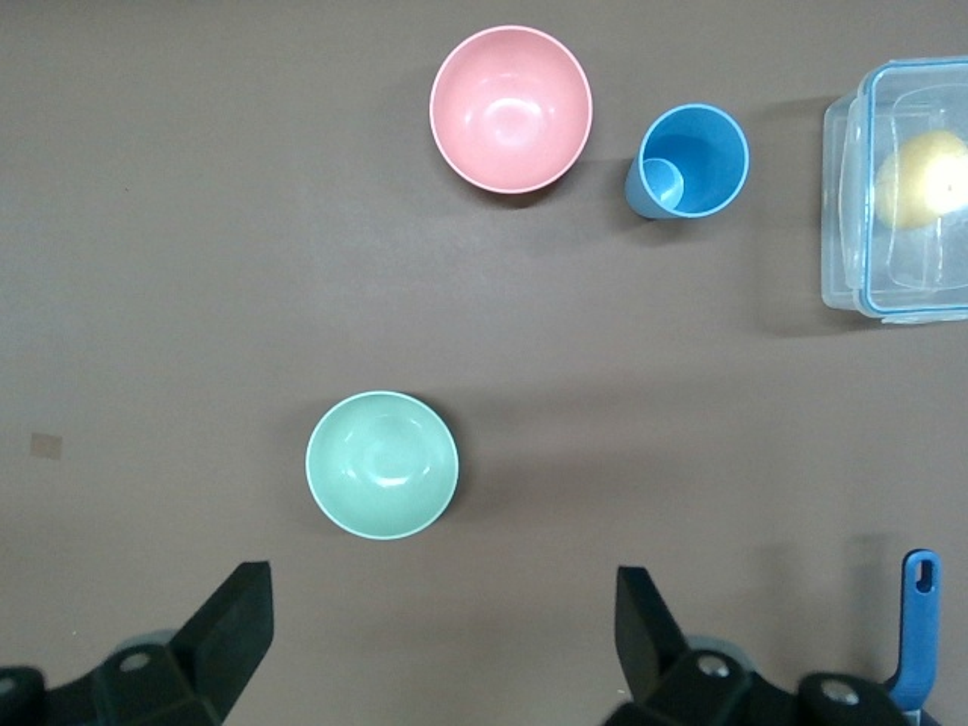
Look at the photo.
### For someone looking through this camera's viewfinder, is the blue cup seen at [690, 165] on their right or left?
right

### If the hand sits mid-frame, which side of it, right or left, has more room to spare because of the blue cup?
left

